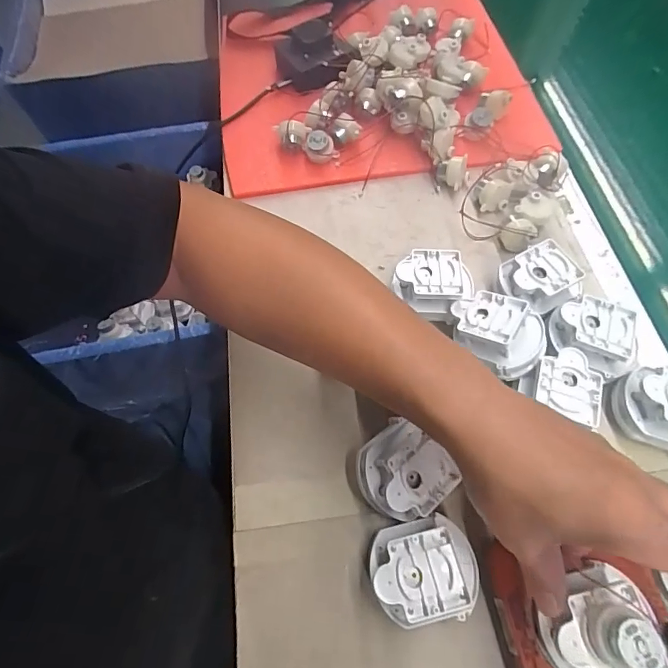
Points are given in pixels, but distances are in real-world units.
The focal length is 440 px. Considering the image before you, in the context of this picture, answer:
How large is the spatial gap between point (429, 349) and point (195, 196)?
0.174 m

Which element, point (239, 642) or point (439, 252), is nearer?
point (239, 642)

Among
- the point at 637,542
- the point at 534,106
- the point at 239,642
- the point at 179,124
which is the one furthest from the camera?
the point at 179,124

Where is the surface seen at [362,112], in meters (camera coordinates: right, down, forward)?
(0.034, -0.262, 0.489)

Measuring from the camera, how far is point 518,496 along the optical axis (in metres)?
0.228

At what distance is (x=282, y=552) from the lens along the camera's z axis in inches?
13.38

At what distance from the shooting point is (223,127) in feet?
1.581

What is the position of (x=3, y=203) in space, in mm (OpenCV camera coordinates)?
(-161, -64, 200)

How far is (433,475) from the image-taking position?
1.041 feet

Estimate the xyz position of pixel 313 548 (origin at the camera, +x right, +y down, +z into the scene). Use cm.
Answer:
(-1.6, 15.6, 34.1)

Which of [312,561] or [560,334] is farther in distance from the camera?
[560,334]

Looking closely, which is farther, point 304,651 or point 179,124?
point 179,124

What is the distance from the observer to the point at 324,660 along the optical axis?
31.8cm

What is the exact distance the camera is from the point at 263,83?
1.863ft

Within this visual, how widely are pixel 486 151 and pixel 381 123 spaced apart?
0.122 m

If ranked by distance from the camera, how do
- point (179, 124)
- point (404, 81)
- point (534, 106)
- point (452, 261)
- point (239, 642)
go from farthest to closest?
point (179, 124), point (534, 106), point (404, 81), point (452, 261), point (239, 642)

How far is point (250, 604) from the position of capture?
326mm

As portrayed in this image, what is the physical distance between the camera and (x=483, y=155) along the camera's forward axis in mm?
478

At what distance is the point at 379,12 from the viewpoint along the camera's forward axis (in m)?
0.538

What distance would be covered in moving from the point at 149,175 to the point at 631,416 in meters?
0.396

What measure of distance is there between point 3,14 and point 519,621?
6.596 ft

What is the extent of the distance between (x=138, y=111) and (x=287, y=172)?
0.482m

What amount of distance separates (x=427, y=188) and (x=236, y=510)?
0.365 metres
